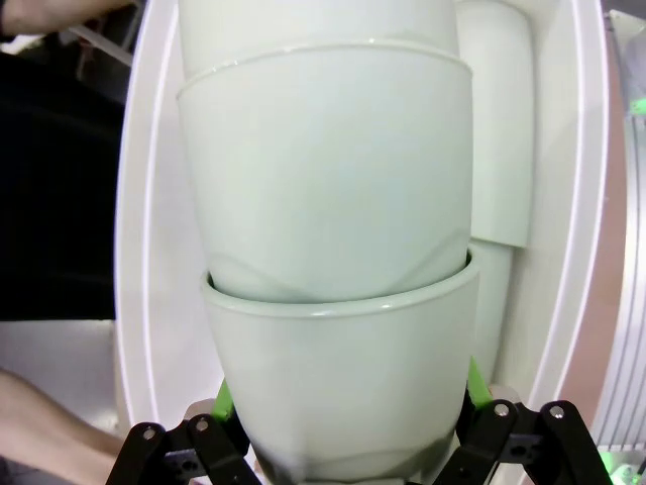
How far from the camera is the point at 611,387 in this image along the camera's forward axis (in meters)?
0.438

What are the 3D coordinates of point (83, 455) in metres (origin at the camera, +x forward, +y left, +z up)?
(0.218, 0.198, -0.168)

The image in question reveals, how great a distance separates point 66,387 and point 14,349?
2.599 feet

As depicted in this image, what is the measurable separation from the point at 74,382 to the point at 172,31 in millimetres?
2407

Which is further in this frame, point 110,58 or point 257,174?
point 110,58

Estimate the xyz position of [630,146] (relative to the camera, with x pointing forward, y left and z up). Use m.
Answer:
(0.455, -0.526, 0.178)

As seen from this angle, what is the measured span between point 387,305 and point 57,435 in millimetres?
320

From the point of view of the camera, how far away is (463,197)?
0.259ft

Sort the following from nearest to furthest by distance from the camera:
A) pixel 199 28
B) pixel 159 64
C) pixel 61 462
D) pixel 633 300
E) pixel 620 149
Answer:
pixel 199 28 → pixel 159 64 → pixel 61 462 → pixel 620 149 → pixel 633 300

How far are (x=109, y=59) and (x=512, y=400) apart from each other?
2.213 m

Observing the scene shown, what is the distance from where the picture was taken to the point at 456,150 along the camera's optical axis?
0.242 feet

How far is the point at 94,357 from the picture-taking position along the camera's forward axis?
1.754 m

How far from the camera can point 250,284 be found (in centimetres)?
7.4

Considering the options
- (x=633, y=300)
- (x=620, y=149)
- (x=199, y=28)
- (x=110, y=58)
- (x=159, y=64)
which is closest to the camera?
(x=199, y=28)

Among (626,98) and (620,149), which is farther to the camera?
(626,98)

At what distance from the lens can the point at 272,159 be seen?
0.065 meters

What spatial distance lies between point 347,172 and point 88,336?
2.260m

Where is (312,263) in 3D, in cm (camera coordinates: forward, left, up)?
(6.9, 0.2, -0.3)

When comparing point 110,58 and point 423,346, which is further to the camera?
point 110,58

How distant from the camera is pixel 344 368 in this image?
0.237 ft

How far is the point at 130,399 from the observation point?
0.227m

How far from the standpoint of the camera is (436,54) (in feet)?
0.214

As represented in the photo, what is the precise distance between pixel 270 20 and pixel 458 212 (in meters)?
0.056
